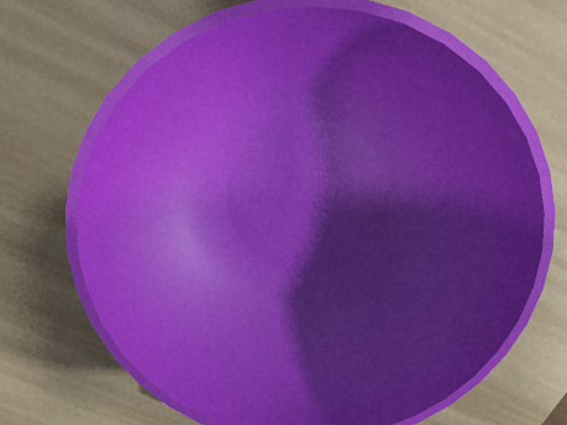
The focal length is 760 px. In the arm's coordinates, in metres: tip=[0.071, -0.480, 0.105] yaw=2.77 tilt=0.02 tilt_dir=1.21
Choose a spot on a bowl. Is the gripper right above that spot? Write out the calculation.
Bowl: at (310, 220)
Going straight down, the gripper lands at: (292, 166)
Gap right in the picture ≈ 0.006 m
Gap up in the picture ≈ -0.019 m
Picture right, in the arm's axes = (cos(yaw), sin(yaw)) = (cos(2.77), sin(2.77)) = (-0.932, 0.363)
Picture up, in the arm's axes = (-sin(yaw), cos(yaw)) = (-0.363, -0.932)
Move = gap right * picture right + gap up * picture up = 0.006 * (-0.932, 0.363) + (-0.019) * (-0.363, -0.932) = (0.001, 0.020) m
New position = tip + move = (0.071, -0.480) + (0.001, 0.020) = (0.072, -0.460) m
Distance to move = sqrt(0.001^2 + 0.020^2) = 0.02002 m
Lined up (within 0.02 m)? 0.02002 >= 0.02, so no
